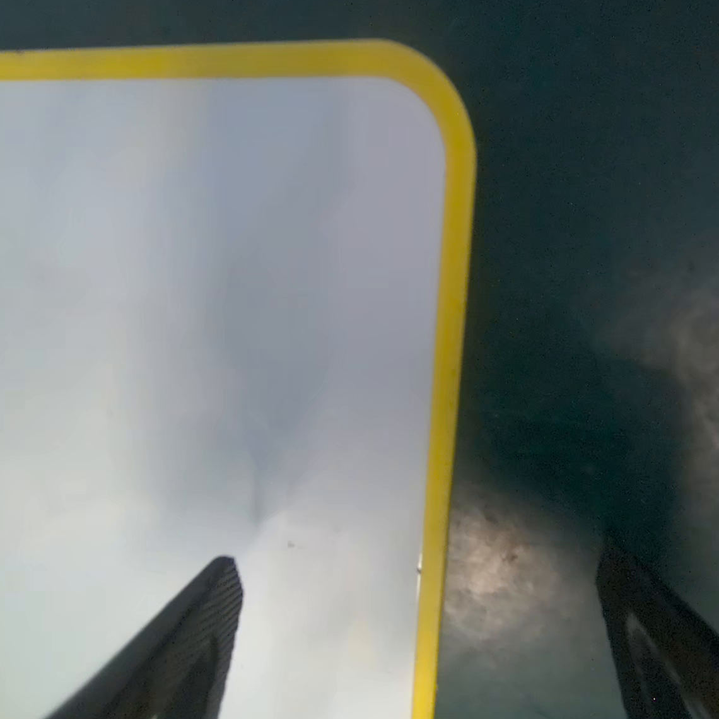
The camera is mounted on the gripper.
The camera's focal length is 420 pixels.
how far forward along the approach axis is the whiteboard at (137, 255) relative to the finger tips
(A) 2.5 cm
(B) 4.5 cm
B

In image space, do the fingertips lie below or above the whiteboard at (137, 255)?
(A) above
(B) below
B

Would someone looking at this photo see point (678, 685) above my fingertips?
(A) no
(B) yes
A

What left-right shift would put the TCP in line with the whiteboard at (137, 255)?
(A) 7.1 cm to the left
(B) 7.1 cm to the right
A

